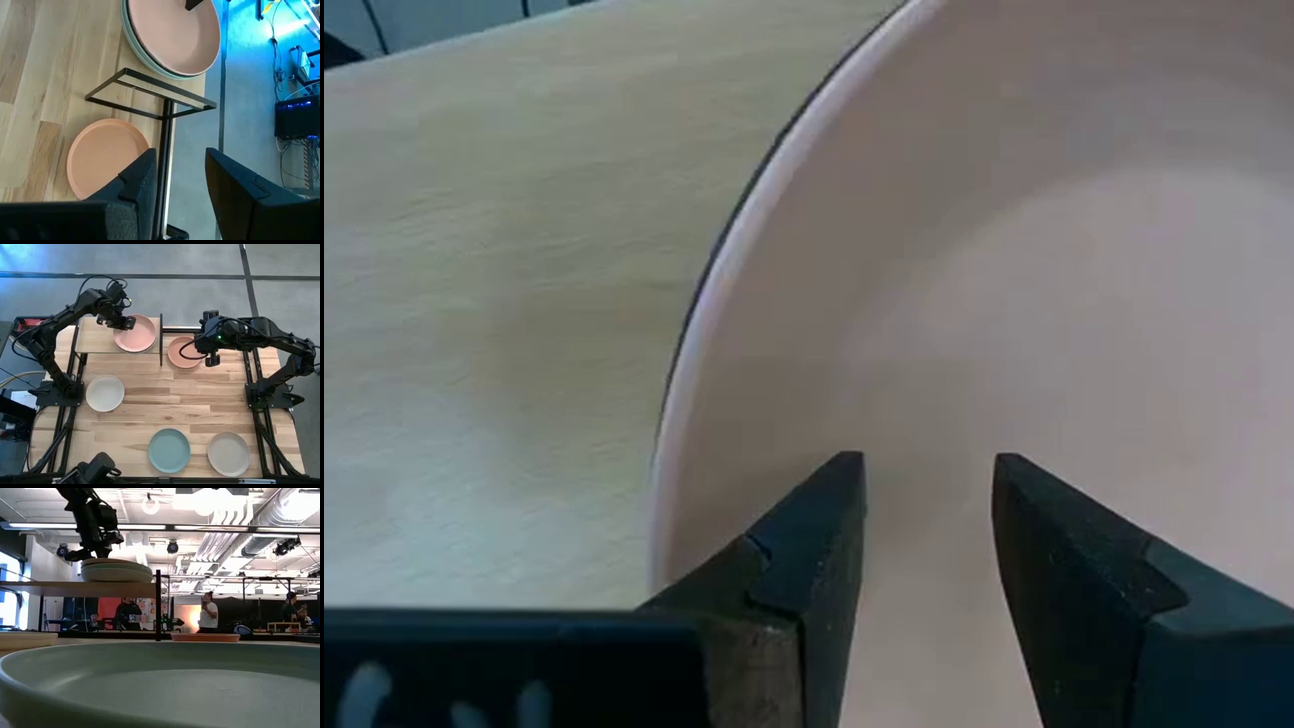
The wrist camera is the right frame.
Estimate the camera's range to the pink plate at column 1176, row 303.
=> The distance between the lens and the pink plate at column 1176, row 303 is 5.1 inches.
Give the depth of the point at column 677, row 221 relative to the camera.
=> The photo places the point at column 677, row 221 at a depth of 5.1 inches.
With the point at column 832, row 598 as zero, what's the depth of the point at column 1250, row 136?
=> The difference in camera distance, the point at column 1250, row 136 minus the point at column 832, row 598, is 1.8 inches.
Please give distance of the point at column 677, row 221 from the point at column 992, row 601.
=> The vector from the point at column 677, row 221 to the point at column 992, row 601 has a length of 4.0 inches.
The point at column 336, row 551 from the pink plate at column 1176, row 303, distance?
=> The segment joining the point at column 336, row 551 and the pink plate at column 1176, row 303 has a length of 6.7 inches.
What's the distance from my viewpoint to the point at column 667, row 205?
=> The distance between the camera and the point at column 667, row 205 comes out to 5.1 inches.
